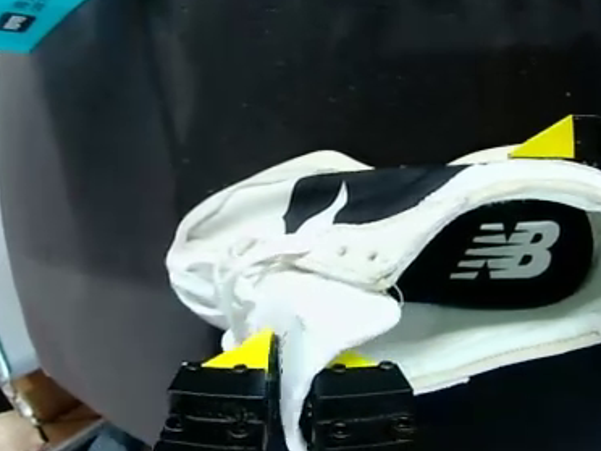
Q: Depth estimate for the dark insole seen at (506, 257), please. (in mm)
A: roughly 150 mm
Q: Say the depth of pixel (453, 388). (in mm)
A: roughly 216 mm
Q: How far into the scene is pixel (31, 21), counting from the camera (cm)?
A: roughly 29.2 cm
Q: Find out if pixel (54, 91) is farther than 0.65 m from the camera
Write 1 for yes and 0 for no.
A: 0
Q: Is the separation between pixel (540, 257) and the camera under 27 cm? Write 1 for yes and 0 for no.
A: 1
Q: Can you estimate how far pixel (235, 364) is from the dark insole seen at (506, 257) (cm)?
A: roughly 13.6 cm
